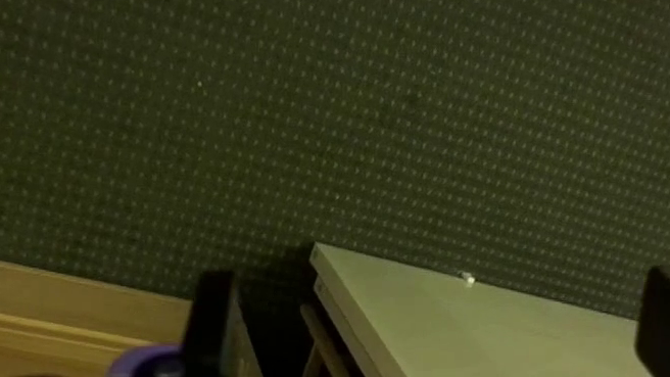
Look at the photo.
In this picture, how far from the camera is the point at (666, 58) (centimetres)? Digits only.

137.0

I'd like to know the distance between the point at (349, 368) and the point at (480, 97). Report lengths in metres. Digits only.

0.513

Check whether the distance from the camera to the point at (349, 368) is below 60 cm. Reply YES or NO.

NO

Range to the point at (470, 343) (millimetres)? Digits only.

1037

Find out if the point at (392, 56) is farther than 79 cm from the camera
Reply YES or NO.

YES

